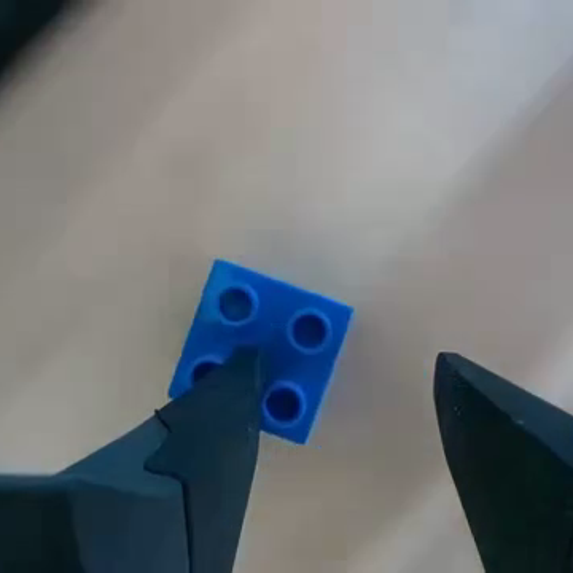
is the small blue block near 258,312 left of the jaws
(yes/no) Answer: yes
